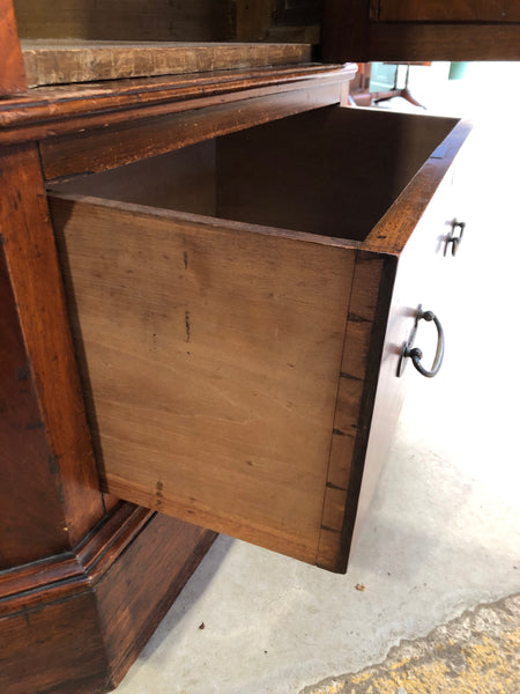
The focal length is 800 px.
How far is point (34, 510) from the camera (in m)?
1.25
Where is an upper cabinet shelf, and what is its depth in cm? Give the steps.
Position in the image: (147, 58)
Edge pixels: (24, 63), (309, 53)
Apparent span = sqrt((309 - 24)^2 + (63 - 53)^2) = 285 px
Actual span ≈ 42.0 cm
Depth = focal length * actual span / apparent span = 800 * 42.0 / 285 = 117.9 cm
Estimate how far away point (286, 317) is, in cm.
102.4
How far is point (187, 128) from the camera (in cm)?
131.0
